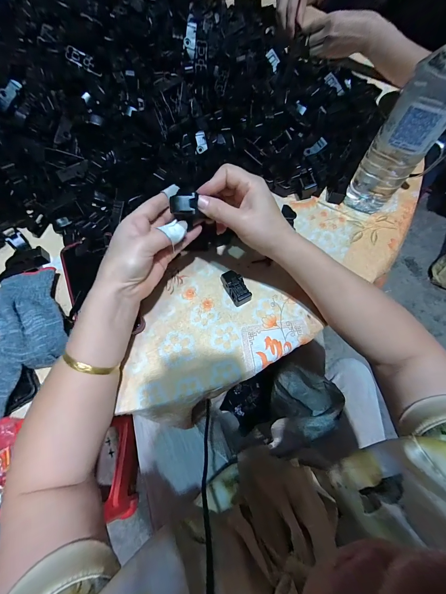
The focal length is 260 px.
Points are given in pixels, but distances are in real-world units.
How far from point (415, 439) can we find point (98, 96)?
0.564 m

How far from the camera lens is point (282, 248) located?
272mm

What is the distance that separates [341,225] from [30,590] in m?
0.488

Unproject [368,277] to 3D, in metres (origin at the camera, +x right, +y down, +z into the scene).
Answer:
(0.201, -0.028, 0.355)

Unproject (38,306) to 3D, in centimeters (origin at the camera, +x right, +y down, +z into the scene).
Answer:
(-22.1, 1.1, 30.6)

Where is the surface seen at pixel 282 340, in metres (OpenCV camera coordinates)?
(0.074, 0.054, 0.319)

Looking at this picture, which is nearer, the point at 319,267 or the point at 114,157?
the point at 319,267

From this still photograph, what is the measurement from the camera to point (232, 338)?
12.64 inches

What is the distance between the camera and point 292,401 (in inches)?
25.07

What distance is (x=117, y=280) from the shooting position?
0.244 meters

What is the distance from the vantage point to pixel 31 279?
335 millimetres

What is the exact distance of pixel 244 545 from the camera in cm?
23.8

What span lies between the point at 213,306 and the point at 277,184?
220mm

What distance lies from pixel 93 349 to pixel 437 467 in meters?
0.315

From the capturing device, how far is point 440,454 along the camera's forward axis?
8.45 inches

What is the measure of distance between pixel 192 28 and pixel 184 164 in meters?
0.217

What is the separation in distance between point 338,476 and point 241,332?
195 millimetres

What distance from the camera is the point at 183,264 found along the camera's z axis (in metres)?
0.365

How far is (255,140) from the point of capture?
397mm

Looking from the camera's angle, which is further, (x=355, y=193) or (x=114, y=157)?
(x=355, y=193)

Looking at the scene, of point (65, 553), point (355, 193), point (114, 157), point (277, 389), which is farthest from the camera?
point (277, 389)

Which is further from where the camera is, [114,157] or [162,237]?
[114,157]

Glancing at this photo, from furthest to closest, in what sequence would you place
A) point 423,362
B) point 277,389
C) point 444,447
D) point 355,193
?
point 277,389
point 355,193
point 423,362
point 444,447
